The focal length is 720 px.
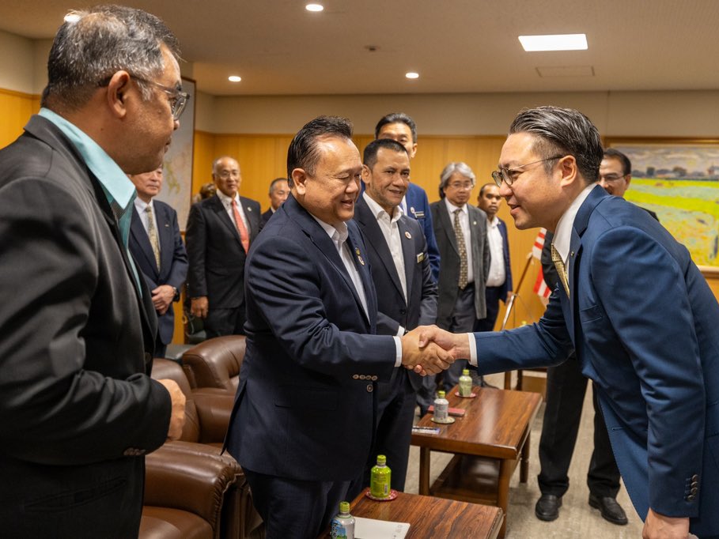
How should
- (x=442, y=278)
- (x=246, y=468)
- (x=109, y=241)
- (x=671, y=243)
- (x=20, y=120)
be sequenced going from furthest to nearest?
1. (x=20, y=120)
2. (x=442, y=278)
3. (x=246, y=468)
4. (x=671, y=243)
5. (x=109, y=241)

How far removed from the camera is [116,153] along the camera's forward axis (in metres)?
1.25

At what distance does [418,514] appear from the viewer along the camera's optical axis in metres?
2.34

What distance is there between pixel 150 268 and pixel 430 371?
2.14 meters

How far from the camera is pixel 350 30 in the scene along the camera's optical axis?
225 inches

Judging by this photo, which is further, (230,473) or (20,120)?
(20,120)

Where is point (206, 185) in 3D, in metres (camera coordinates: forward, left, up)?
(6.39, 1.36, 0.75)

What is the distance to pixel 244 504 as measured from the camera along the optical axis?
2.67m

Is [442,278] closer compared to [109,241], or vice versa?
[109,241]

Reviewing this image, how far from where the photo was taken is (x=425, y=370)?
93.3 inches

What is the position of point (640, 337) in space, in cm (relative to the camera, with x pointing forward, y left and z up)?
(151, -59, -14)

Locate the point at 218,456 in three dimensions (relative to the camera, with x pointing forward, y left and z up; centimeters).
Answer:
(258, 50, -67)

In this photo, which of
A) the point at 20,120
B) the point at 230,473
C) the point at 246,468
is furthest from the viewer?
the point at 20,120

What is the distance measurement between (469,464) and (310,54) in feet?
13.8

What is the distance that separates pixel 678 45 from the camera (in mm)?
5851

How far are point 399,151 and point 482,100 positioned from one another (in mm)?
5821

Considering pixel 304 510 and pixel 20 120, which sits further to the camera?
pixel 20 120

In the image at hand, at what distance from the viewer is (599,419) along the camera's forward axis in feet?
11.6

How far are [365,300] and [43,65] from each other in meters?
5.76

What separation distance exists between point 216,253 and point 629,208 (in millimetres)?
3991

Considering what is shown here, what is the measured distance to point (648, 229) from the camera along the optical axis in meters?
1.59

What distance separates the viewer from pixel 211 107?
9666 mm

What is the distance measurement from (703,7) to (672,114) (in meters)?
3.49
